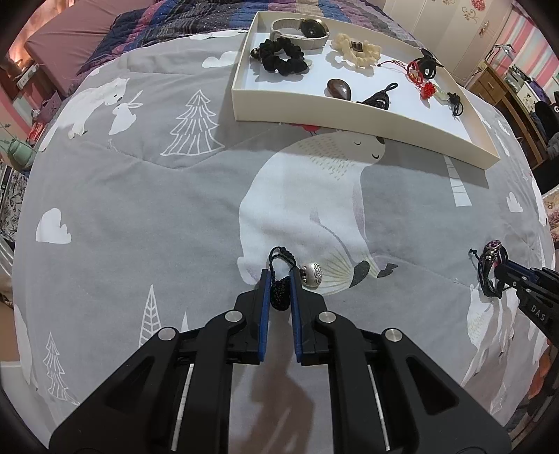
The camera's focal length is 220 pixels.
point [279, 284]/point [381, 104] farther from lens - Point [381, 104]
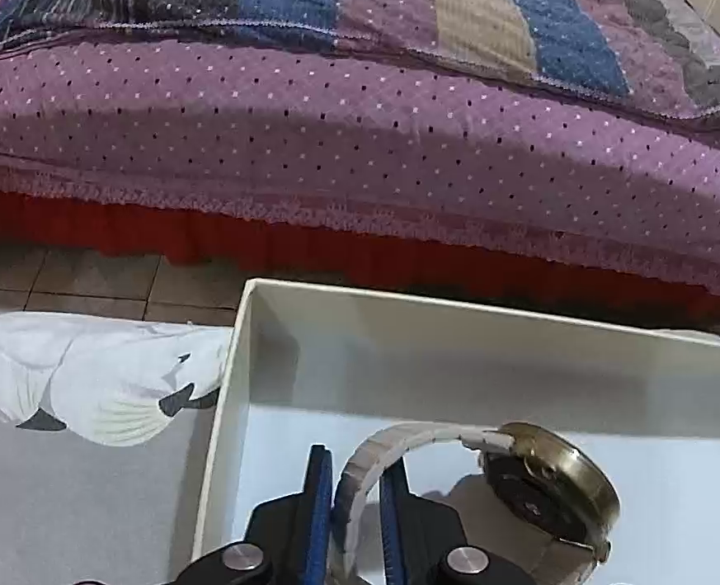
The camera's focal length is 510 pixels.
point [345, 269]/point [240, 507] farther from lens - Point [345, 269]
